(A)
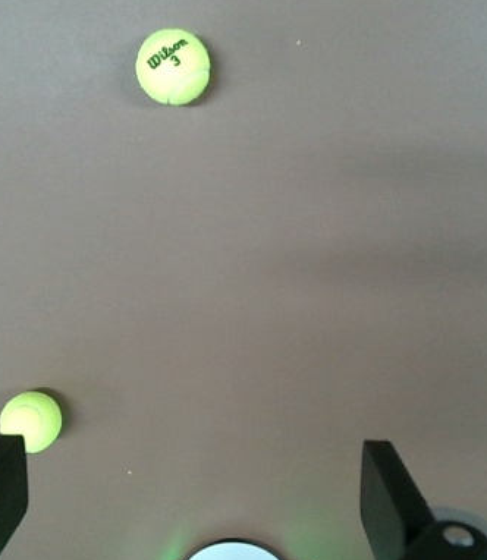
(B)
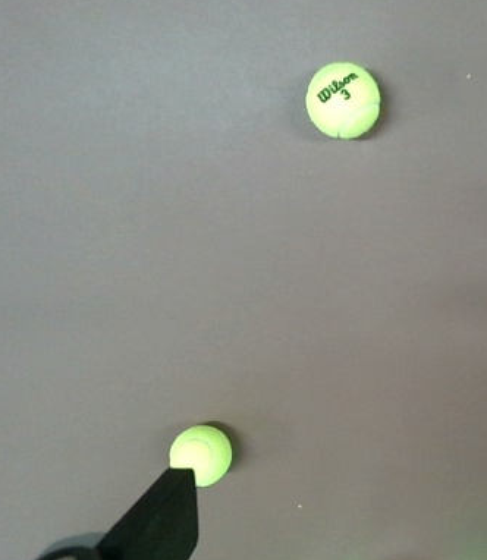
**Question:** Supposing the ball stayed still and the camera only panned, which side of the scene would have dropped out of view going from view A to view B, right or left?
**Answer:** right

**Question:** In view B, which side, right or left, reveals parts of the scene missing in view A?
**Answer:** left

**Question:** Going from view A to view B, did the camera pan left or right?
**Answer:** left

